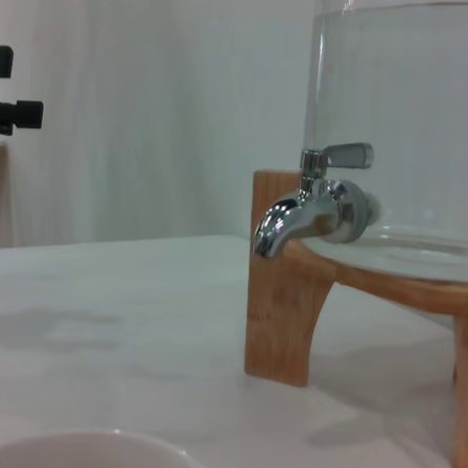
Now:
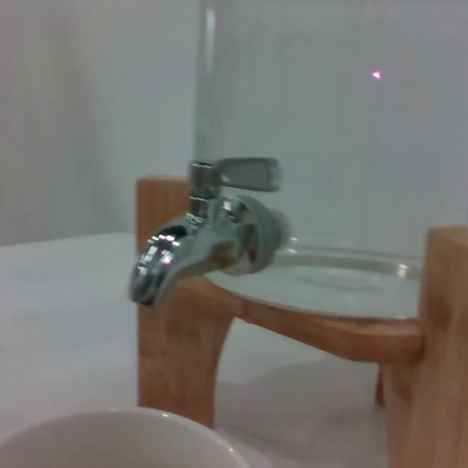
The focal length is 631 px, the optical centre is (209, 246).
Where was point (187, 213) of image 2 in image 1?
[298, 189]
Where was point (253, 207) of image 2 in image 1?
[351, 189]
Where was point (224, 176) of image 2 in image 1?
[329, 159]
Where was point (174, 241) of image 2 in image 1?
[287, 211]
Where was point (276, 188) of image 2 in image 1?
[369, 166]
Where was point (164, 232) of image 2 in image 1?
[279, 204]
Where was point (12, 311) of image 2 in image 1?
[135, 291]
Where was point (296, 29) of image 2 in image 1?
[391, 50]
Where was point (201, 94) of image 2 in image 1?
[313, 101]
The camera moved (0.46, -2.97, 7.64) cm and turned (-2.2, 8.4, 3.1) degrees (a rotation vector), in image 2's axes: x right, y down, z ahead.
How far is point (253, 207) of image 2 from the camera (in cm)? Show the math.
In image 1: (351, 189)
Lens distortion: small
Corrected for the turn = (351, 189) rotated by (2.2, -8.4, -3.1) degrees = (253, 161)
Disparity in y = 161 − 207 = -46 px
Pixels from centre = 161 − 246 = -85 px
Depth = (focal length × move down − pixels from centre × move ahead) ÷ disparity = (631 × (-2.97) − (-85) × 7.64) ÷ (-46) = (-1874.07 − (-649.4)) ÷ (-46) = -1224.67 ÷ (-46) = 26.6 cm
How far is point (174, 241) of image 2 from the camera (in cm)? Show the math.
In image 1: (287, 211)
Lens distortion: small
Corrected for the turn = (287, 211) rotated by (2.2, -8.4, -3.1) degrees = (192, 185)
Disparity in y = 185 − 241 = -56 px
Pixels from centre = 185 − 246 = -61 px
Depth = (focal length × move down − pixels from centre × move ahead) ÷ disparity = (631 × (-2.97) − (-61) × 7.64) ÷ (-56) = (-1874.07 − (-466.04)) ÷ (-56) = -1408.03 ÷ (-56) = 25.1 cm
